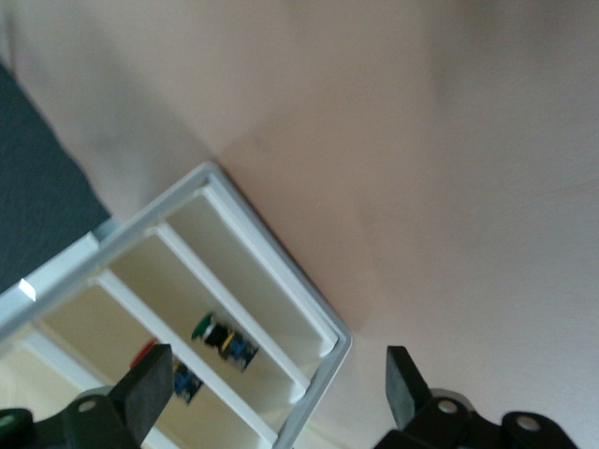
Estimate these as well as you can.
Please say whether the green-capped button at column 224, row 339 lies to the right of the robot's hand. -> No.
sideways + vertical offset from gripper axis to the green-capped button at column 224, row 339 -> Left: 8.5 cm, then down: 9.5 cm.
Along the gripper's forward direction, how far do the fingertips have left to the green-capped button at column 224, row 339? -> 26.6 cm.
